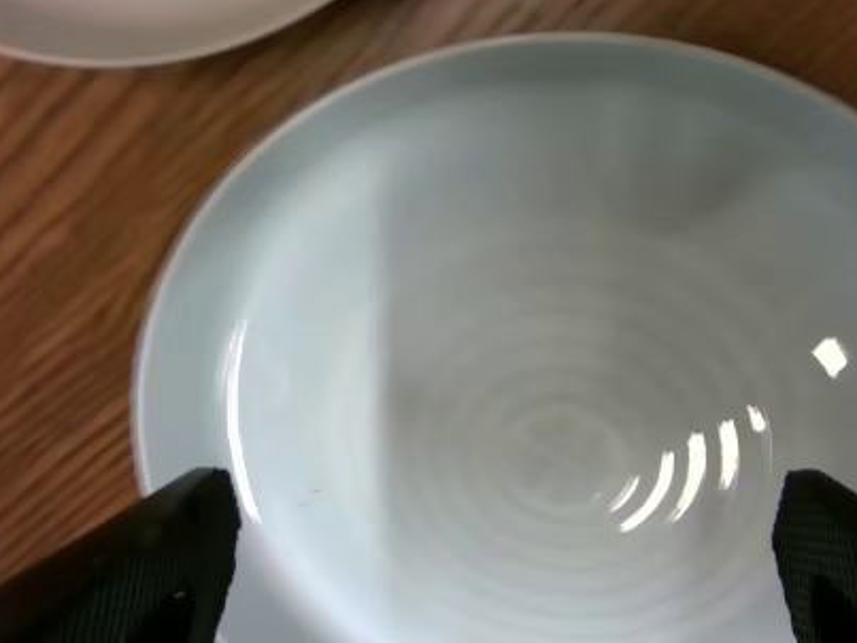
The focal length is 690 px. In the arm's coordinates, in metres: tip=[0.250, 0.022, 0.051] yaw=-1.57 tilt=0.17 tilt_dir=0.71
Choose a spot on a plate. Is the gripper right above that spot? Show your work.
Plate: at (579, 284)
Going straight down, the gripper lands at: (528, 331)
Error right in the picture ≈ 0.011 m
Error up in the picture ≈ 0.012 m
Picture right, in the arm's axes = (cos(yaw), sin(yaw)) = (cos(-1.57), sin(-1.57)) = (0.001, -1.000)
Picture up, in the arm's axes = (-sin(yaw), cos(yaw)) = (1.000, 0.001)
Move = error right · picture right + error up · picture up = 0.011 · (0.001, -1.000) + 0.012 · (1.000, 0.001) = (0.012, -0.011) m
New position = tip + move = (0.250, 0.022) + (0.012, -0.011) = (0.262, 0.011) m
Distance to move = √(0.012² + (-0.011)²) = 0.016 m
Lined up (within 0.02 m)? 0.016 < 0.02, so yes
